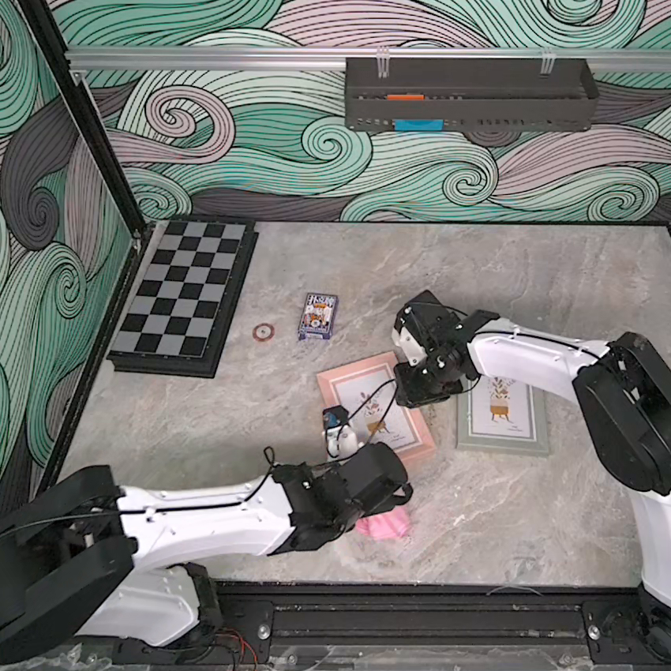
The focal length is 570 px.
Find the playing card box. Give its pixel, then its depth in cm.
(316, 323), 105.1 cm
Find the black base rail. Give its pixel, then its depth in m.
(249, 627), 0.749 m
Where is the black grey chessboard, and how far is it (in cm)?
(175, 316), 103.8 cm
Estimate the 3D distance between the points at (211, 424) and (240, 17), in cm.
66.5
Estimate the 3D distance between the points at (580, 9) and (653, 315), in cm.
56.9
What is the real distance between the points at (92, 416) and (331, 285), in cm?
47.4
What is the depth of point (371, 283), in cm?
113.6
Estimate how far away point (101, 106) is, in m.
1.061
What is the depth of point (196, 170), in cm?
116.3
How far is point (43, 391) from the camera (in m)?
0.948
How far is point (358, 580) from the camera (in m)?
0.802
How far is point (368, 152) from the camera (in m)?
1.150
